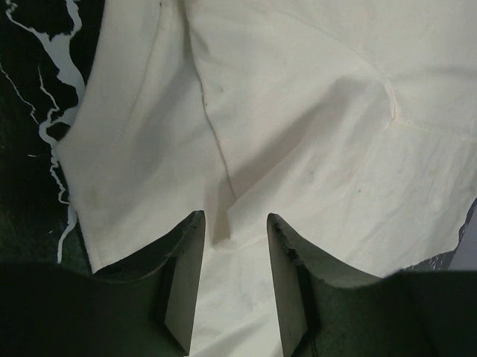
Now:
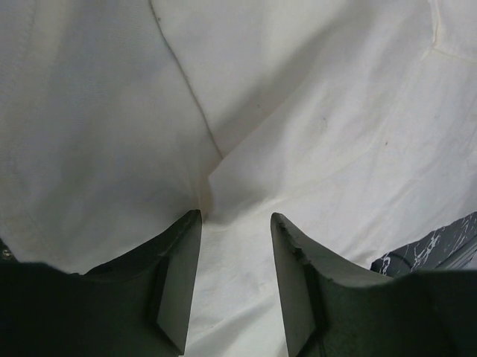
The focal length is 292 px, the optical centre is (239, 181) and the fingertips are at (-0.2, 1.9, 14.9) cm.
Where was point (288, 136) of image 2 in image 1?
[284, 184]
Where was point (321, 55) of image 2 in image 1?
[309, 127]
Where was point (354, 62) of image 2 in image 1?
[333, 134]
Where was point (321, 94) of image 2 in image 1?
[309, 155]
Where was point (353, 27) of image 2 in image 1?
[332, 109]
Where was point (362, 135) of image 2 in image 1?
[338, 186]
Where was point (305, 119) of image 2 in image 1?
[298, 173]
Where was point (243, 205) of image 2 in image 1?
[248, 234]
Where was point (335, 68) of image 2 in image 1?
[319, 136]
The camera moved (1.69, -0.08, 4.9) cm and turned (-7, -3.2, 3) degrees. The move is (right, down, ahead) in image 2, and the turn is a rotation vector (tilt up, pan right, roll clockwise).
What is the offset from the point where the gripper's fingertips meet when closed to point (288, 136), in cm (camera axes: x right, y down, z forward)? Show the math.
Same point in image 1: (284, 184)
Lens distortion: small
Corrected for the turn = (284, 184) rotated by (7, 3.2, -3) degrees = (300, 145)
Shift in x = 300 - 288 = 12 px
Pixels from centre = 300 - 239 = 61 px
Depth = (focal length × move right - pixels from centre × move ahead) / shift = (292 × 1.69 - 61 × 4.9) / 12 = (493.48 - 298.9) / 12 = 194.58 / 12 = 16.2 cm
Right of the camera = (x - centre x) × depth / focal length = (288 - 239) × 16.2 / 292 = 2.7 cm
Down from the camera = (y - centre y) × depth / focal length = (136 - 181) × 16.2 / 292 = -2.5 cm
From the fingertips = (right, down, depth) - fingertips = (2.7, -2.5, 16.2) - (-0.2, 1.9, 14.9) = (2.9, -4.4, 1.3) cm
Between the fingers? no
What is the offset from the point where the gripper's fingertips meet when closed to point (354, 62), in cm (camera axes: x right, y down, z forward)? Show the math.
Same point in image 1: (333, 134)
Lens distortion: small, but the parallax is too slight for a reliable depth
Depth by eye ≈ 15.3 cm
Right of the camera = (x - centre x) × depth / focal length = (354 - 239) × 15.3 / 292 = 6.0 cm
Down from the camera = (y - centre y) × depth / focal length = (62 - 181) × 15.3 / 292 = -6.2 cm
From the fingertips = (right, down, depth) - fingertips = (6.0, -6.2, 15.3) - (-0.2, 1.9, 14.9) = (6.2, -8.1, 0.4) cm
Between the fingers? no
